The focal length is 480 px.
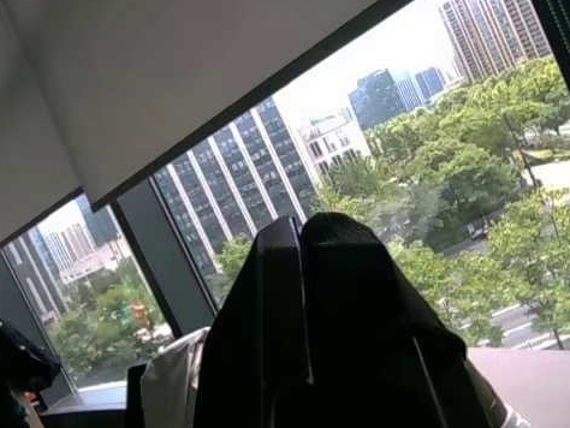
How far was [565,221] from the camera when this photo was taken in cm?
90.4

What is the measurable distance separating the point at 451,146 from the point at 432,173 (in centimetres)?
6.9

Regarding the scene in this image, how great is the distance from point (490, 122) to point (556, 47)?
0.924 feet

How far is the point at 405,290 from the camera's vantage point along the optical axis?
70mm

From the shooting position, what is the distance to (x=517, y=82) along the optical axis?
852 mm

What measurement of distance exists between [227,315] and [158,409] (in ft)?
3.38

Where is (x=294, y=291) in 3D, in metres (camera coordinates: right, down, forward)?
(0.001, 0.011, 0.069)

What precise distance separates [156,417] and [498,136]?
2.846 ft

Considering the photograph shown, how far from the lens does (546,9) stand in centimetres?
61.5

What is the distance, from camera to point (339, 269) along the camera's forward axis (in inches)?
2.80

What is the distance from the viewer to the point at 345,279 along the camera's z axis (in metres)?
0.07

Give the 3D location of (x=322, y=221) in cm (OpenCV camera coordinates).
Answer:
(0.7, 0.2, 8.7)

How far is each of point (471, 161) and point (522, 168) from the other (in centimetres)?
8.8

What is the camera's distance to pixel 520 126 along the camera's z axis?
882 mm

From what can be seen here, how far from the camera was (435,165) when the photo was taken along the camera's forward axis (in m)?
1.00

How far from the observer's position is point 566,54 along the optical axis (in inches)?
24.51

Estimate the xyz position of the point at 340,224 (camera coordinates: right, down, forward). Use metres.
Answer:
(0.009, 0.002, 0.084)
